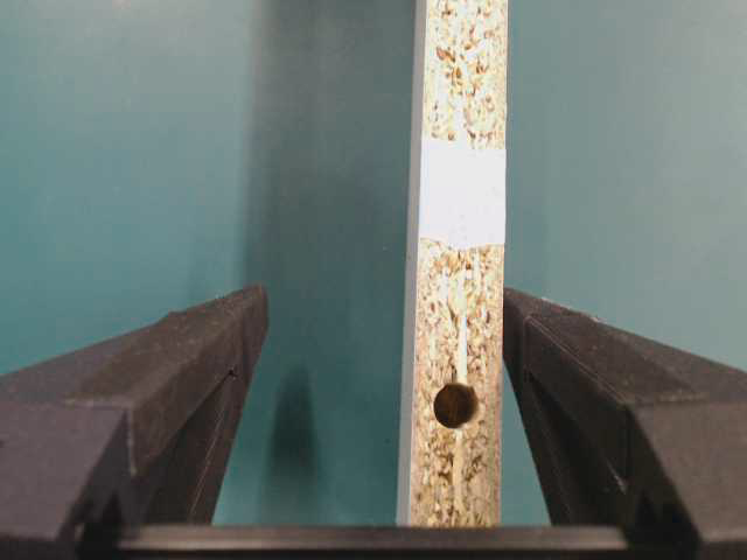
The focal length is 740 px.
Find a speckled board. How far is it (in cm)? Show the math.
Position in the image: (449, 449)
Opposite edges: (408, 261), (502, 263)
Size in the image = sqrt((502 - 408)^2 + (263 - 261)^2) = 94 px
Actual size: about 1.7 cm
Distance = focal length * actual size / size in the image = 740 * 1.7 / 94 = 13.4 cm
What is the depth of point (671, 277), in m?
0.187
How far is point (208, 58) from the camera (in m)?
0.195
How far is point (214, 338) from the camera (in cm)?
11.8
